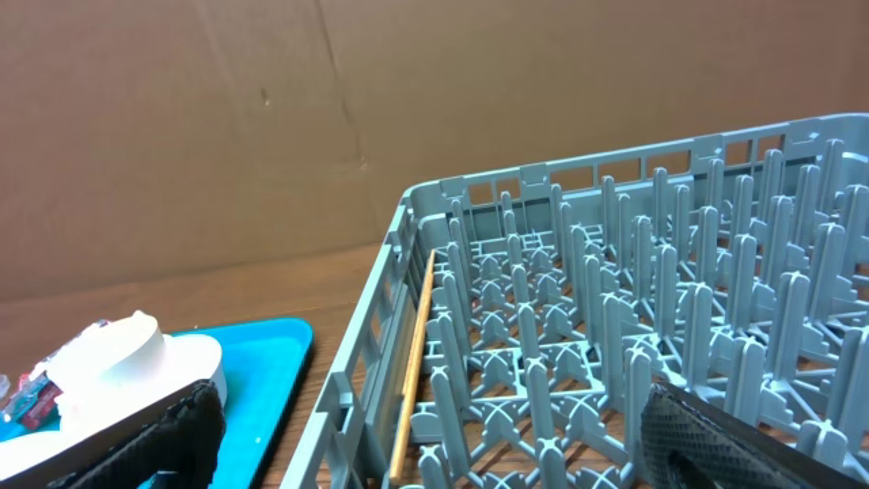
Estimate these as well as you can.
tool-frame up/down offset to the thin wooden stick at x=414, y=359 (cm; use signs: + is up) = -16.2
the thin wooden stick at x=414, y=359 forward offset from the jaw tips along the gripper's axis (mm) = 213
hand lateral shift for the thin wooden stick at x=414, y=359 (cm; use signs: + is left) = 1.4
